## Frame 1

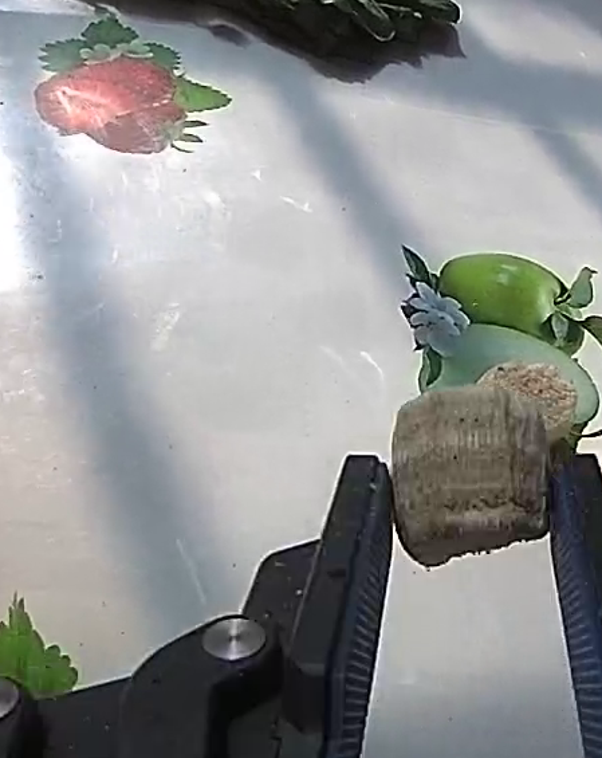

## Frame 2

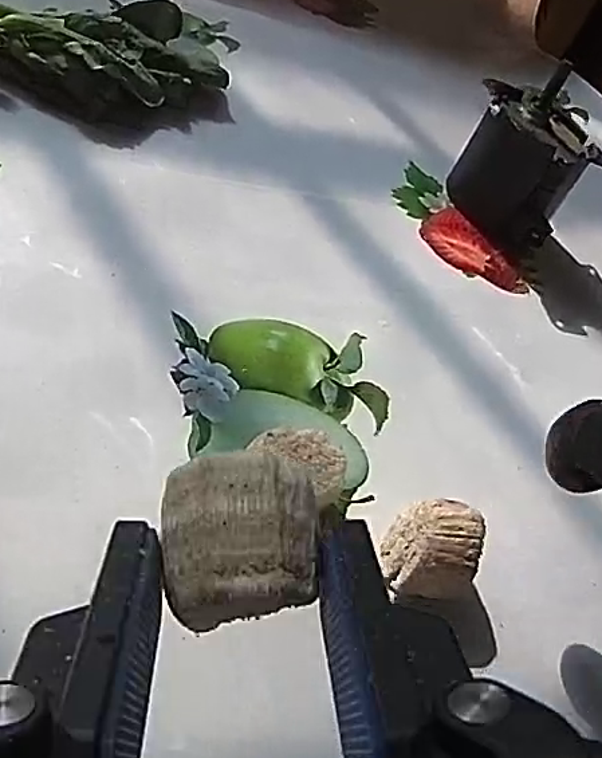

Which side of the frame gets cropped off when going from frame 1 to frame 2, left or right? Left.
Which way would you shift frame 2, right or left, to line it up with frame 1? Right.
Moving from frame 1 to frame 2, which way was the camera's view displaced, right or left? Right.
